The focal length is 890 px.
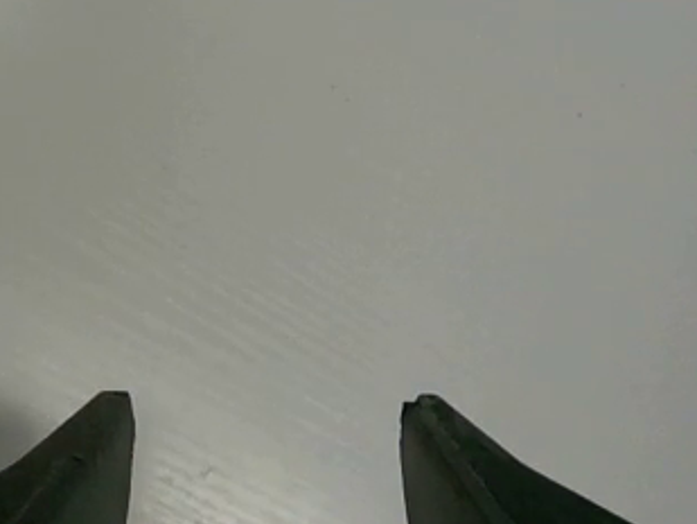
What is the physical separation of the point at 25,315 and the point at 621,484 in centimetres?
22.8

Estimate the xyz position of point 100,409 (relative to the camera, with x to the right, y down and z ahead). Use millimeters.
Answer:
(-38, 22, 132)

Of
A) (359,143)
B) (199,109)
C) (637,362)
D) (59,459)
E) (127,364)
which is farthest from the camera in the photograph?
(637,362)

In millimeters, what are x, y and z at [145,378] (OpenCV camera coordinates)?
(-66, 37, 281)

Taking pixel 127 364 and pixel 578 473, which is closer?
pixel 127 364

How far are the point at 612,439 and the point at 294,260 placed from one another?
0.143 meters

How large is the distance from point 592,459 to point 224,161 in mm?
177

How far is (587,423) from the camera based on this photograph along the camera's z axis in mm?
343

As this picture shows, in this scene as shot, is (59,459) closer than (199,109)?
Yes

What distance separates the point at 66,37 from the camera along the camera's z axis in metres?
0.294

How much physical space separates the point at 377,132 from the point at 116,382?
0.437 feet

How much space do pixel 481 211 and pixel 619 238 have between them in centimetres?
6.3

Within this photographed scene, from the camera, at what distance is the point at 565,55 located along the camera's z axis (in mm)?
375

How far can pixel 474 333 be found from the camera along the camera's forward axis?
13.08 inches

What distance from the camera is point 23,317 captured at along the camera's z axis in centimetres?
27.1

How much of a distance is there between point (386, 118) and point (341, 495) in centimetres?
13.9

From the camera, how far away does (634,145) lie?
380 mm

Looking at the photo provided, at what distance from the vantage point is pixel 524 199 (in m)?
0.352

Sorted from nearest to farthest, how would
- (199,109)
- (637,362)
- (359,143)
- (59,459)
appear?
(59,459)
(199,109)
(359,143)
(637,362)

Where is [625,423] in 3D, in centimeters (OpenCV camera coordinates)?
(10.7, 6.3, 35.0)

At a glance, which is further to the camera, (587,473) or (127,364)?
(587,473)

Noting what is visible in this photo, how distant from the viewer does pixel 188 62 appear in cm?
31.0

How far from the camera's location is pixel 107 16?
0.989 feet
